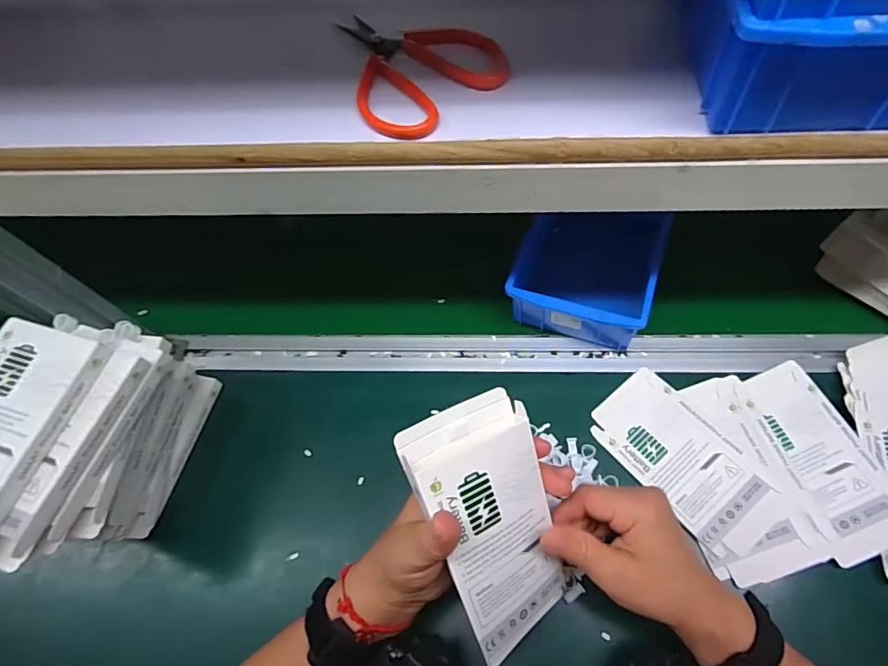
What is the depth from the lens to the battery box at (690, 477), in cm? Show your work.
Opposite edges: (615, 389), (763, 536)
Physical size across the view ≈ 19.0 cm
Apparent size = sqrt((763 - 615)^2 + (536 - 389)^2) = 209 px
Focal length ≈ 470 px
Depth = focal length * physical size / apparent size = 470 * 19.0 / 209 = 42.7 cm
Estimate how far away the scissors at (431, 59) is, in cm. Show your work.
Opposite edges: (339, 30), (502, 50)
Physical size across the view ≈ 10.7 cm
Apparent size = sqrt((502 - 339)^2 + (50 - 30)^2) = 164 px
Depth = focal length * physical size / apparent size = 470 * 10.7 / 164 = 30.7 cm
